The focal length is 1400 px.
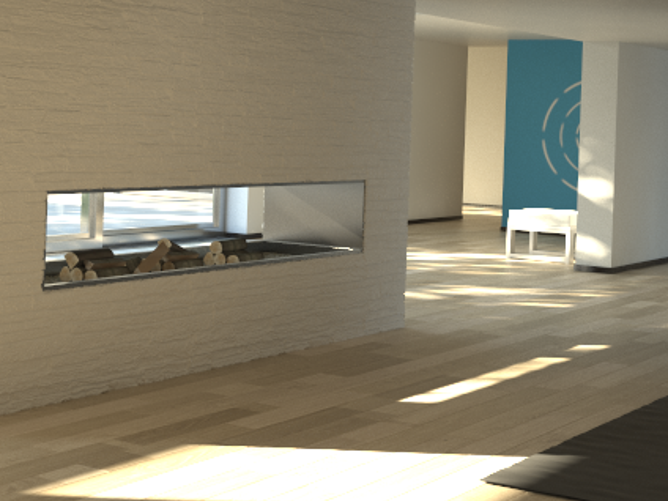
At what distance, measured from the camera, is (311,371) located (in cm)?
682

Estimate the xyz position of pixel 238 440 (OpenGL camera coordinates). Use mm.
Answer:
(-359, -707, -5328)

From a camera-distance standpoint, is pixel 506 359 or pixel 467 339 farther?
pixel 467 339

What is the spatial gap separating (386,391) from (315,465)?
4.69 feet

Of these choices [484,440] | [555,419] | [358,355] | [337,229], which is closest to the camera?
[484,440]

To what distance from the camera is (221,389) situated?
627cm

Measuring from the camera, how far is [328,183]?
24.7 ft

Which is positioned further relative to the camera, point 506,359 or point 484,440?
point 506,359

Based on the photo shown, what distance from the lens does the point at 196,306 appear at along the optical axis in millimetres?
6604

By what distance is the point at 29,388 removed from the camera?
569 centimetres

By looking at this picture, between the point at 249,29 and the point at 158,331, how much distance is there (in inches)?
61.0

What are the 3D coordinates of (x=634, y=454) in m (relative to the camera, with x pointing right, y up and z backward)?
(1.11, -0.75, -5.32)

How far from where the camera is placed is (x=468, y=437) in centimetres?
555

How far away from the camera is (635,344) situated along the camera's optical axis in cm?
809

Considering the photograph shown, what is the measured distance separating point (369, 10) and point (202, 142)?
1678 mm

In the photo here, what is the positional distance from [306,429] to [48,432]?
997 millimetres

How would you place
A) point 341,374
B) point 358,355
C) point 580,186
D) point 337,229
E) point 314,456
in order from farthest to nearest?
point 580,186 > point 337,229 > point 358,355 > point 341,374 > point 314,456

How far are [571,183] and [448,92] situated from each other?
92.5 inches

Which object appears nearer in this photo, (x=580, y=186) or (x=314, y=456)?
(x=314, y=456)

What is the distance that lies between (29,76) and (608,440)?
2690 millimetres

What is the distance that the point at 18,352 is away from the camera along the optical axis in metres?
5.62

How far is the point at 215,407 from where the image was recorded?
590 centimetres

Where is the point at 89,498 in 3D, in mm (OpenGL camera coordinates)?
(-769, -773, -4459)
